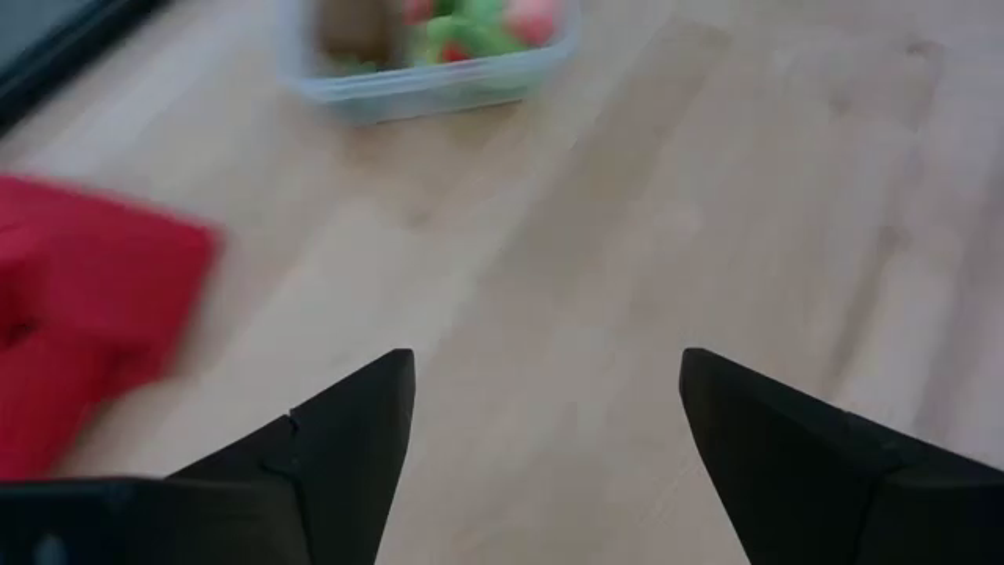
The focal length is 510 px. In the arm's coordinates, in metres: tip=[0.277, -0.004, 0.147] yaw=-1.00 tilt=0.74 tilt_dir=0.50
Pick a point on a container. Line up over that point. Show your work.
Container: at (432, 46)
Spot straight below the gripper: (507, 443)
Offset right in the picture ≈ -0.045 m
Offset up in the picture ≈ 0.220 m
Picture right, in the arm's axes = (cos(yaw), sin(yaw)) = (cos(-1.00), sin(-1.00)) = (0.540, -0.841)
Picture up, in the arm's axes = (-sin(yaw), cos(yaw)) = (0.841, 0.540)
Move = offset right × picture right + offset up × picture up = -0.045 × (0.540, -0.841) + 0.220 × (0.841, 0.540) = (0.161, 0.157) m
New position = tip + move = (0.277, -0.004) + (0.161, 0.157) = (0.438, 0.153) m
Length of the move = √(0.161² + 0.157²) = 0.225 m
Lined up before the move (within 0.02 m)? 0.225 ≥ 0.02, so no
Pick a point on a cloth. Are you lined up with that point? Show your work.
Cloth: at (79, 314)
Spot straight below the gripper: (507, 443)
Offset right in the picture ≈ -0.201 m
Offset up in the picture ≈ 0.054 m
Picture right, in the arm's axes = (cos(yaw), sin(yaw)) = (cos(-1.00), sin(-1.00)) = (0.540, -0.841)
Picture up, in the arm's axes = (-sin(yaw), cos(yaw)) = (0.841, 0.540)
Move = offset right × picture right + offset up × picture up = -0.201 × (0.540, -0.841) + 0.054 × (0.841, 0.540) = (-0.063, 0.198) m
New position = tip + move = (0.277, -0.004) + (-0.063, 0.198) = (0.214, 0.194) m
Length of the move = √((-0.063)² + 0.198²) = 0.208 m
Lined up (within 0.02 m)? 0.208 ≥ 0.02, so no
